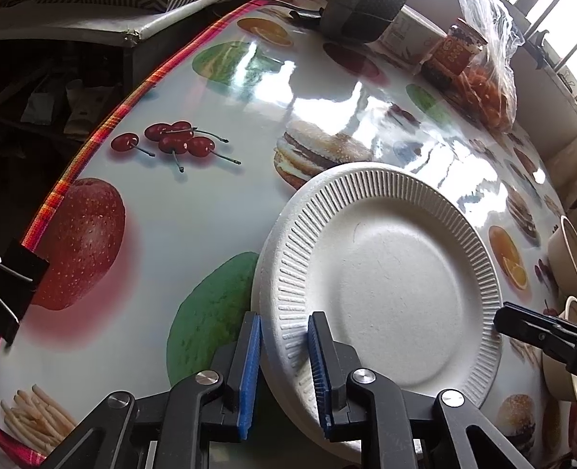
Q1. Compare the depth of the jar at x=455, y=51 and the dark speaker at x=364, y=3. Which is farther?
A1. jar

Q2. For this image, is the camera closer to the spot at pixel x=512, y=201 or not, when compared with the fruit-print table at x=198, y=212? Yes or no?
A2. No.

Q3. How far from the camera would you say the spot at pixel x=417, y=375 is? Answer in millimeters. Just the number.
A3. 140

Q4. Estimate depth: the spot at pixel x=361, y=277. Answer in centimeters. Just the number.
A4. 15.2

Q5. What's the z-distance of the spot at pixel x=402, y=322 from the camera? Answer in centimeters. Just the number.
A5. 14.9

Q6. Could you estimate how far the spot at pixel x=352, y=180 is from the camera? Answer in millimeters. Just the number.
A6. 165

